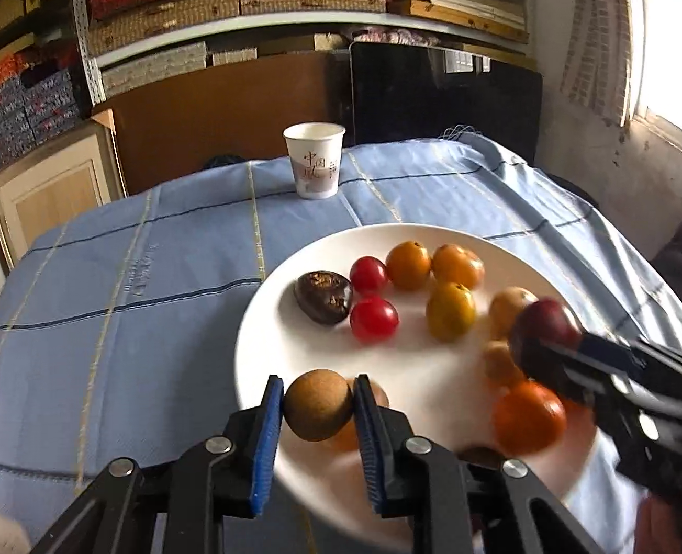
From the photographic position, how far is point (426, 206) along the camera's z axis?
38.9 cm

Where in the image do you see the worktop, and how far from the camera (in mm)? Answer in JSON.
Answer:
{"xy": [112, 286], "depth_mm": 277}

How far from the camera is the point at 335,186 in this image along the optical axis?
403 millimetres

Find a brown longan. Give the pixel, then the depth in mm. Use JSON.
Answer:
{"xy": [317, 405], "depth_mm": 102}

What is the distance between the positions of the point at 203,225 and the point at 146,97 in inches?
35.78

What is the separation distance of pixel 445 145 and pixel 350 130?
692mm

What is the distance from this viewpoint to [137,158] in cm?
93.8

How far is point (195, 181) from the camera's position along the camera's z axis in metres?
0.437

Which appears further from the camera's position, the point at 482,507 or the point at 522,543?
the point at 482,507

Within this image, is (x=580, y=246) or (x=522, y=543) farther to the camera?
(x=580, y=246)

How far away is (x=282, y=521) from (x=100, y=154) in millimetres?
1209

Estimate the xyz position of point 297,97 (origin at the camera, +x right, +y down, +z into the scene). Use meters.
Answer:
(-0.146, -0.653, 1.030)

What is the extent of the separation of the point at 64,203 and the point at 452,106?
5.029 ft

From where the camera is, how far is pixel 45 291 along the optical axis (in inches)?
10.51

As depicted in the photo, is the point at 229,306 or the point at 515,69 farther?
the point at 515,69

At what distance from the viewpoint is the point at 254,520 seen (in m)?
0.137

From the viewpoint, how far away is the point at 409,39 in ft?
3.438

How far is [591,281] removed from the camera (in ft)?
0.927

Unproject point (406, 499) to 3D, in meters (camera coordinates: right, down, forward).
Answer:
(0.017, 0.052, 0.062)
